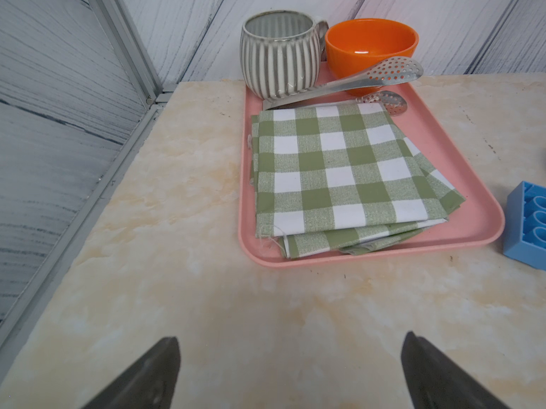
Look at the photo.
> Which way must you shift to be aligned with the pink tray at <341, 259>: left or right?
right
